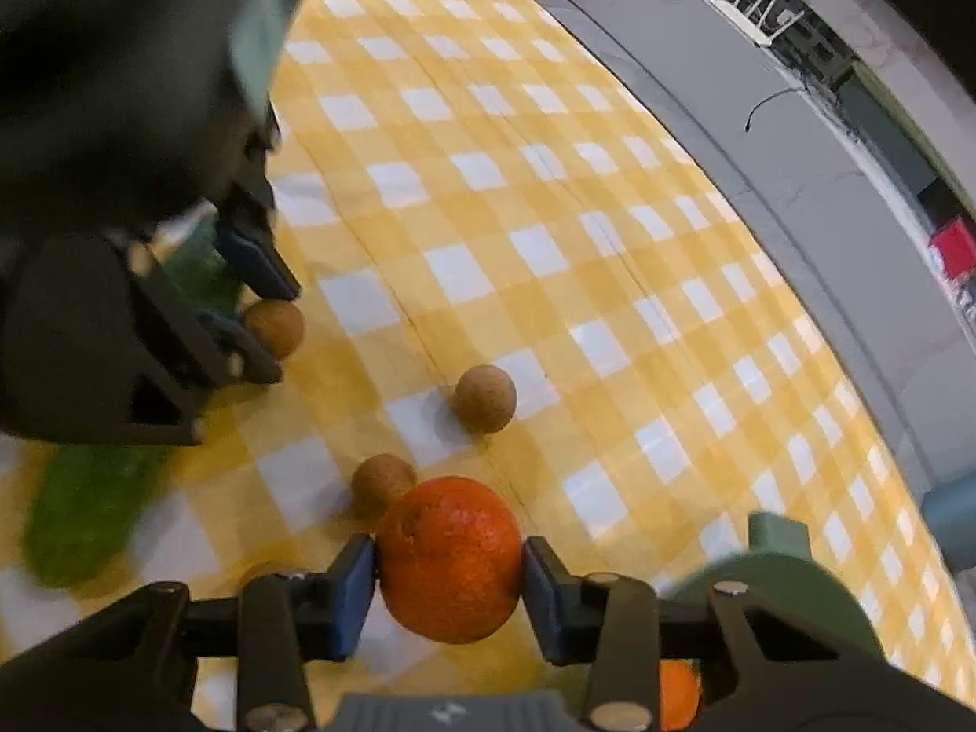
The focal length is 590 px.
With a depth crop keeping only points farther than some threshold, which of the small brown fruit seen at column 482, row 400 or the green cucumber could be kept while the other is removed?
the small brown fruit
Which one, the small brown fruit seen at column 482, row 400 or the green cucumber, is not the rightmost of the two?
the green cucumber
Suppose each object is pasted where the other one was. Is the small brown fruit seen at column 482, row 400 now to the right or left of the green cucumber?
left
